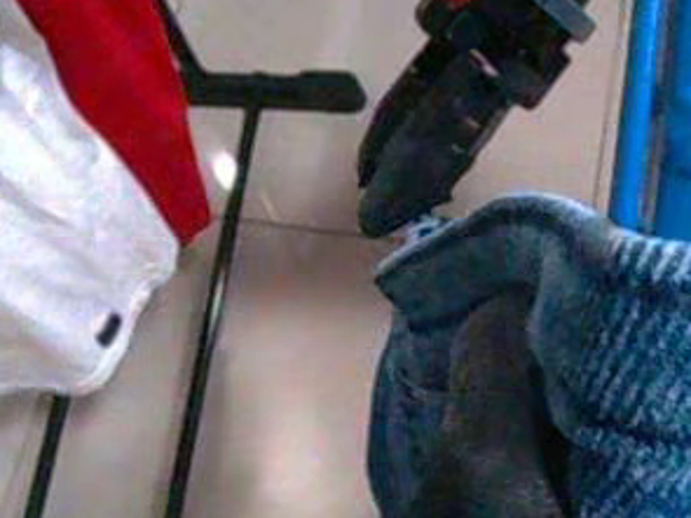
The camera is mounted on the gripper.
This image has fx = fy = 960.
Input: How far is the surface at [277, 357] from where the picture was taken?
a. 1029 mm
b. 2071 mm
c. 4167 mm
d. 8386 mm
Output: a. 1029 mm
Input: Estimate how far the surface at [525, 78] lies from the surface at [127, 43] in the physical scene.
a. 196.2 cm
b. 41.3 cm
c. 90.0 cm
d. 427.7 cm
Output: b. 41.3 cm
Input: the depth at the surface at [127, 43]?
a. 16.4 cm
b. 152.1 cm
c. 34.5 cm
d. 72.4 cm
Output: d. 72.4 cm
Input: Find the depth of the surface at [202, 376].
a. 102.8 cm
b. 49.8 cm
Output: a. 102.8 cm
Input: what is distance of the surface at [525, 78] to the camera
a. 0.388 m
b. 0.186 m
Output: a. 0.388 m
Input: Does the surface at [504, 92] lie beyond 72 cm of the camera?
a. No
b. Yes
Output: a. No
